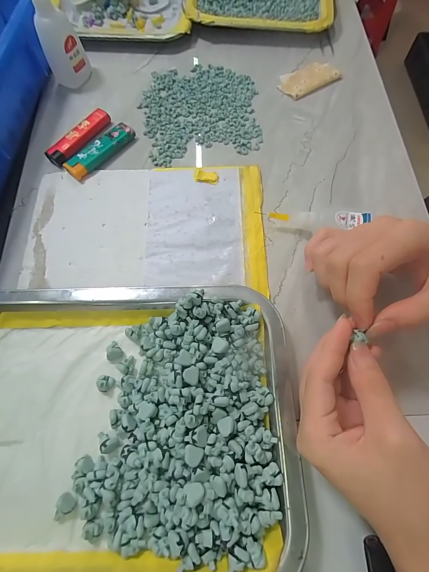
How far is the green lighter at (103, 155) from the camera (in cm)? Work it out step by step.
Opposite edges: (69, 174), (131, 128)
Physical span ~ 8.0 cm
Apparent span = sqrt((131 - 69)**2 + (174 - 128)**2) = 77 px
Focal length ~ 280 px
Depth = focal length * physical span / apparent span = 280 * 8.0 / 77 = 29.1 cm
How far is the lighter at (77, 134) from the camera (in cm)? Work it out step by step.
Opposite edges: (50, 161), (106, 112)
Physical span ~ 7.8 cm
Apparent span = sqrt((106 - 50)**2 + (161 - 112)**2) = 74 px
Depth = focal length * physical span / apparent span = 280 * 7.8 / 74 = 29.5 cm
